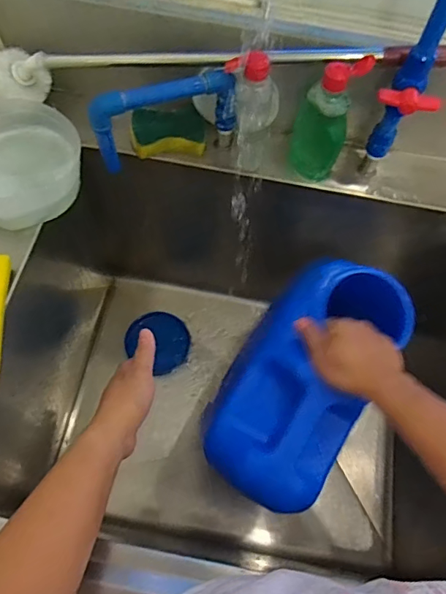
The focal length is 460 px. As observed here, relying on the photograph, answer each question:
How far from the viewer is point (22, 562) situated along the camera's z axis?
1.022 ft

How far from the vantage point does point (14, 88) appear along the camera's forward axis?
0.583m

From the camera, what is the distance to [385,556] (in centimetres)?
77.8

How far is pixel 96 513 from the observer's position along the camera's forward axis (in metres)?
0.382

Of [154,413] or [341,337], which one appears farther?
[154,413]

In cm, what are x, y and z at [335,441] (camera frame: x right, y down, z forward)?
(14.0, 18.0, 57.4)

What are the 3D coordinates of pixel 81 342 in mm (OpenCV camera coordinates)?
(-282, 90, 916)

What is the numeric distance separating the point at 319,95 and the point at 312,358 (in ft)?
0.990

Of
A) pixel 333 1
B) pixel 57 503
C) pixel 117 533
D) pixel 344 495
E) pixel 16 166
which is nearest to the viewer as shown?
pixel 57 503

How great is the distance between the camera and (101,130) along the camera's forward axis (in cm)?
54.3

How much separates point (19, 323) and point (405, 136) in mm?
778

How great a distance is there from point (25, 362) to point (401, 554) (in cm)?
76.4

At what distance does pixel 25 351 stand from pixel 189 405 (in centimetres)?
35.0

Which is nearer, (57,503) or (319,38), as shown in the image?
(57,503)

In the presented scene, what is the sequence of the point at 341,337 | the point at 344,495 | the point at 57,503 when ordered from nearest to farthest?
the point at 57,503 < the point at 341,337 < the point at 344,495

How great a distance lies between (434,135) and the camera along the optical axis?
2.291ft

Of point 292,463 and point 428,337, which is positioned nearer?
point 292,463

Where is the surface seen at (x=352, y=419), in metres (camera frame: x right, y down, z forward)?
(0.162, 0.154, 0.579)

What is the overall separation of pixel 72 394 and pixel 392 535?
62.0cm

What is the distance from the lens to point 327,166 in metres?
0.603

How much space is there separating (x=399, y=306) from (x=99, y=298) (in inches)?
24.48

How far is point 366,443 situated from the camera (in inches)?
33.78

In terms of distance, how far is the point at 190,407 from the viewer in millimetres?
867
